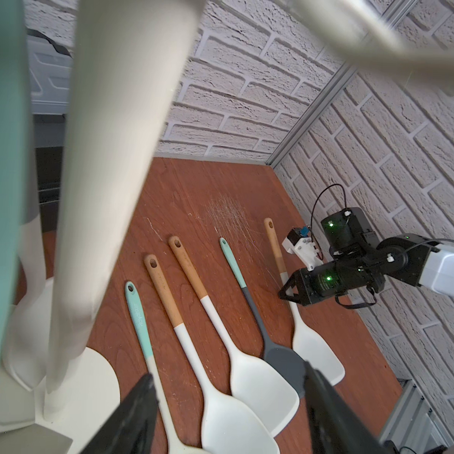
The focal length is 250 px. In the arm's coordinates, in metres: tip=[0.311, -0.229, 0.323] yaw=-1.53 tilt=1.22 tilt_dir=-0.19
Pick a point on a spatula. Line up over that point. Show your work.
Spatula: at (278, 355)
Where the gripper would land: (97, 431)
Gap right in the image ≈ 0.281 m
Gap up in the image ≈ 0.117 m
Image right, in the arm's axes = (cos(yaw), sin(yaw)) = (cos(-1.53), sin(-1.53)) = (0.041, -0.999)
Image up, in the arm's axes = (-sin(yaw), cos(yaw)) = (0.999, 0.041)
Move = gap right × image right + gap up × image up = 0.281 × (0.041, -0.999) + 0.117 × (0.999, 0.041) = (0.128, -0.276) m
Goal = tip + move = (0.311, -0.229) + (0.128, -0.276) = (0.439, -0.505) m
Length of the move = √(0.128² + (-0.276)²) = 0.304 m
Already lined up (within 0.02 m)? 0.304 ≥ 0.02, so no
